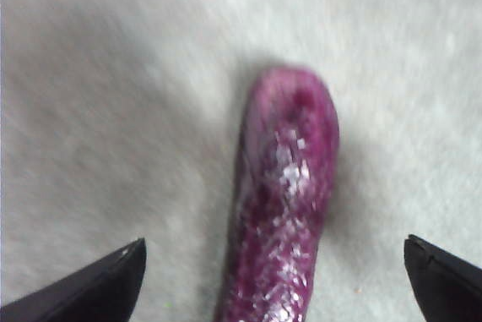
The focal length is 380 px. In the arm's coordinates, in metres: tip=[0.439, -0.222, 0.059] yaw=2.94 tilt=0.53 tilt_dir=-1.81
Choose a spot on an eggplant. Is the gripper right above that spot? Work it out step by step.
Eggplant: pixel (283, 240)
Where the gripper would land: (275, 248)
Offset right in the image ≈ 0.003 m
Offset up in the image ≈ 0.004 m
Image right, in the arm's axes = (cos(yaw), sin(yaw)) = (cos(2.94), sin(2.94)) = (-0.980, 0.200)
Image up, in the arm's axes = (-sin(yaw), cos(yaw)) = (-0.200, -0.980)
Move = offset right · image right + offset up · image up = 0.003 · (-0.980, 0.200) + 0.004 · (-0.200, -0.980) = (-0.004, -0.003) m
New position = tip + move = (0.439, -0.222) + (-0.004, -0.003) = (0.435, -0.225) m
Length of the move = √((-0.004)² + (-0.003)²) = 0.005 m
Lined up (within 0.02 m)? 0.005 < 0.02, so yes
